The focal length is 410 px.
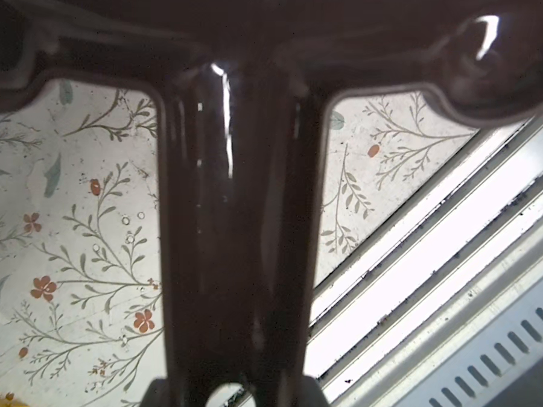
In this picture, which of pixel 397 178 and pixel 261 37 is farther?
pixel 397 178

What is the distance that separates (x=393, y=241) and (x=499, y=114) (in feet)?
0.695

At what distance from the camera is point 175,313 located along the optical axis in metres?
0.078

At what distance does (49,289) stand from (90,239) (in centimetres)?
4.9

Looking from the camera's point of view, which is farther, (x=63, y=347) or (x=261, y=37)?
(x=63, y=347)

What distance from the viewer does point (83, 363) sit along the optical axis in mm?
300

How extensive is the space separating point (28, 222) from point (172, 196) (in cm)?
26.2

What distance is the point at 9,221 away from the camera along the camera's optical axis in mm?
280

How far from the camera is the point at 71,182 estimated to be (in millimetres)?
275

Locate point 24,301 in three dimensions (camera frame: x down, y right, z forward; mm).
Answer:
(67, -184, 291)

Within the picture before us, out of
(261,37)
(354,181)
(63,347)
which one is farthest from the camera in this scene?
(63,347)

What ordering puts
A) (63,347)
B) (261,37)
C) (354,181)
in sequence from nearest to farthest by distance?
(261,37), (354,181), (63,347)

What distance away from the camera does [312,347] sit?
0.298 metres

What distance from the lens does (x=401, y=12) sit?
0.241 feet

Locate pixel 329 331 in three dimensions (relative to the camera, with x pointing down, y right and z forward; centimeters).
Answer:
(8.3, 3.8, 29.7)

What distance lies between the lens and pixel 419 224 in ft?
0.935

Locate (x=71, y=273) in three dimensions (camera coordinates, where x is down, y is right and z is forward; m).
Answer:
(0.047, -0.147, 0.287)

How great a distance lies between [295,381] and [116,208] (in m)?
0.225

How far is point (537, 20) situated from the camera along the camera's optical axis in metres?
0.078

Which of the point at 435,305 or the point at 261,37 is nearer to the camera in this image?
the point at 261,37

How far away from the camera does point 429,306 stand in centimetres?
29.3

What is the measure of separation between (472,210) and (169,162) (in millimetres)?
258

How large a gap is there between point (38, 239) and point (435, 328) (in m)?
0.284
